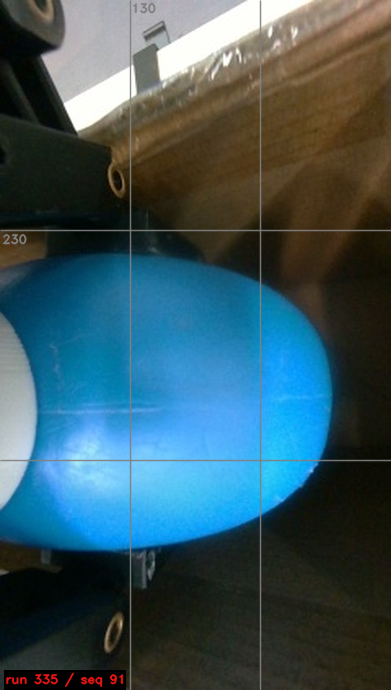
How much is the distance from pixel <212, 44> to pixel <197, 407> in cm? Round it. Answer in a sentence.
In the real scene, pixel <212, 44> and pixel <197, 407> are separated by 29 centimeters, point to point.

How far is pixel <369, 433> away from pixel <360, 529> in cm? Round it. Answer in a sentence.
The vector from pixel <369, 433> to pixel <360, 529> has a length of 9 centimeters.

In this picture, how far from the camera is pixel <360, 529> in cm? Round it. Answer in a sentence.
The picture puts pixel <360, 529> at a depth of 11 centimeters.

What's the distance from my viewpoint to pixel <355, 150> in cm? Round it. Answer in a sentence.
Relative to the camera, pixel <355, 150> sits at a depth of 7 centimeters.

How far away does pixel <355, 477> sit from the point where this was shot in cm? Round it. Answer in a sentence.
The camera depth at pixel <355, 477> is 14 centimeters.

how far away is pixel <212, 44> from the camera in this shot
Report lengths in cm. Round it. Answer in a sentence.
The camera depth at pixel <212, 44> is 25 centimeters.

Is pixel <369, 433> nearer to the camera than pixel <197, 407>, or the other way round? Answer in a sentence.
Of pixel <369, 433> and pixel <197, 407>, the one nearer the lens is pixel <197, 407>.

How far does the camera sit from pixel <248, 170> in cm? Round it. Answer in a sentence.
Pixel <248, 170> is at a depth of 7 centimeters.

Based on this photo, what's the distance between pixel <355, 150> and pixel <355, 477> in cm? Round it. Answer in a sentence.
The vector from pixel <355, 150> to pixel <355, 477> has a length of 12 centimeters.

